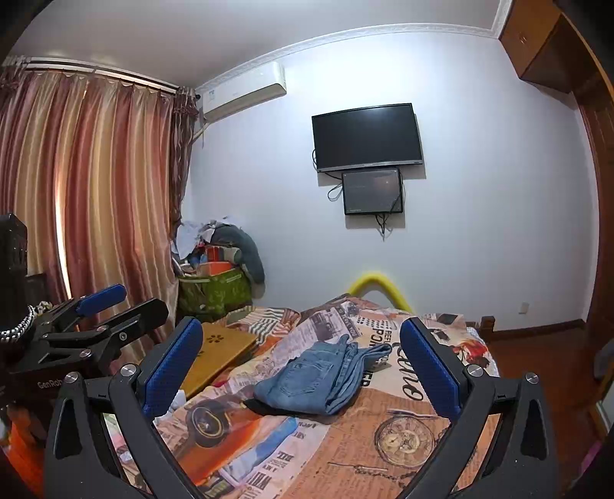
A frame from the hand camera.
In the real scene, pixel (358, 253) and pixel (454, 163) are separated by 0.93 metres, point to point.
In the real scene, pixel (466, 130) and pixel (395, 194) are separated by 0.74 metres, point to point.
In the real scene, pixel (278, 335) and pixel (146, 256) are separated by 1.23 metres, point to point.
